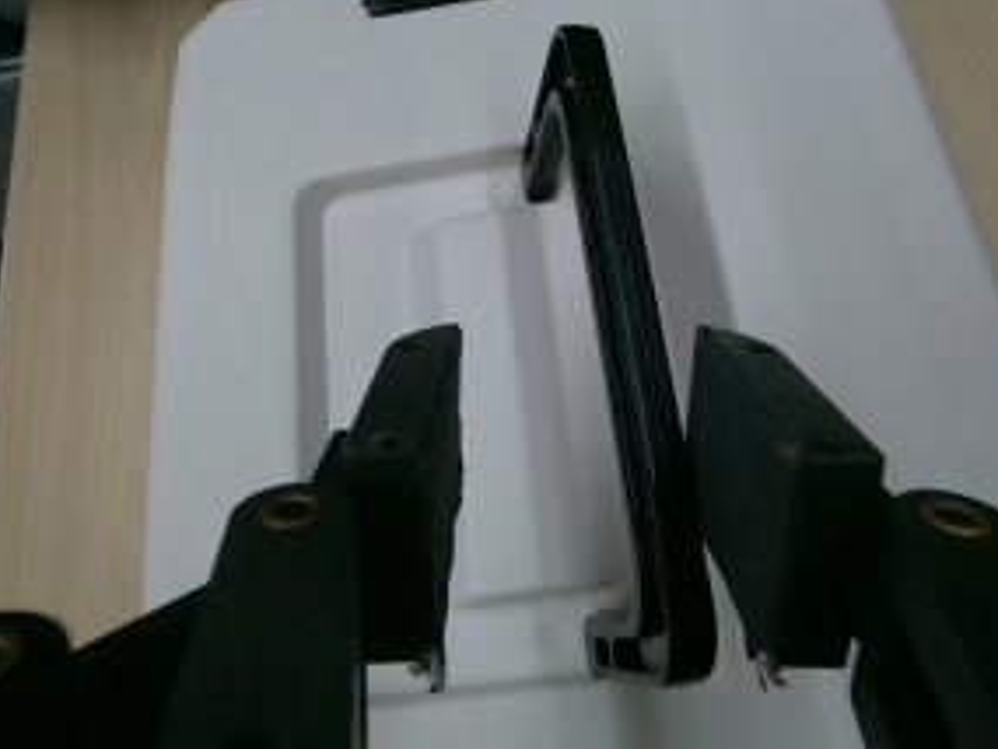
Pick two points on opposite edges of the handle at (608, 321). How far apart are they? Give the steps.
Physical size ≈ 9.8 cm
Edge pixels: (569, 25), (656, 680)
Apparent size = √((656 − 569)² + (680 − 25)²) = 661 px
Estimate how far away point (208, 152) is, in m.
0.183
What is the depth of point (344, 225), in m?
0.176
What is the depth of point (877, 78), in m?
0.166
